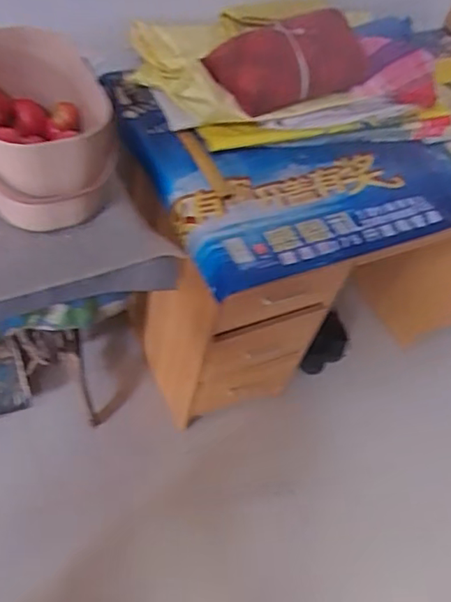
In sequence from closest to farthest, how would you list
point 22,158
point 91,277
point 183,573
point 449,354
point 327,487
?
point 22,158
point 91,277
point 183,573
point 327,487
point 449,354

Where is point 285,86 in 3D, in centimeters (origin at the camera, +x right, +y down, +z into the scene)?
(10.6, -38.3, 108.0)

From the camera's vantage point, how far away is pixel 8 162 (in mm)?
758

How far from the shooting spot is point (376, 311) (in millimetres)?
1860

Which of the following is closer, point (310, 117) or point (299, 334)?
point (310, 117)

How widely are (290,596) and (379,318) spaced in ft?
3.077

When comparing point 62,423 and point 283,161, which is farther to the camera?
point 62,423

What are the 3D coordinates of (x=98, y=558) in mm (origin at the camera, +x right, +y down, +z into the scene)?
(-311, 633, 1281)

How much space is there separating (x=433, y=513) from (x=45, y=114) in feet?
4.381

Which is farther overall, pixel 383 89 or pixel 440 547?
pixel 440 547

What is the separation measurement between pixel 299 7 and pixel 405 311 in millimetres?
1009

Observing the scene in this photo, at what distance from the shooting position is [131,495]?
1384 millimetres

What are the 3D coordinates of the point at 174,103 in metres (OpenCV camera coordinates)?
(-0.097, -0.360, 1.082)

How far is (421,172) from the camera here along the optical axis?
114.2 centimetres

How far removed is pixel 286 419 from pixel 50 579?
28.85 inches

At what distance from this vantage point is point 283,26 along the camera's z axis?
106.6 centimetres

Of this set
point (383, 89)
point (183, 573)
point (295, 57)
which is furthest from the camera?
point (183, 573)

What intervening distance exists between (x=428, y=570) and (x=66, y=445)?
985mm

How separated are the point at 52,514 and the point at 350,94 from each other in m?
1.149

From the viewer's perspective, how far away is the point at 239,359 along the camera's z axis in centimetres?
129.1

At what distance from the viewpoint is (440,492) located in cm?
152.4

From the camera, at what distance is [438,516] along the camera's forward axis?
1.473 m

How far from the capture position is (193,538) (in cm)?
135.1
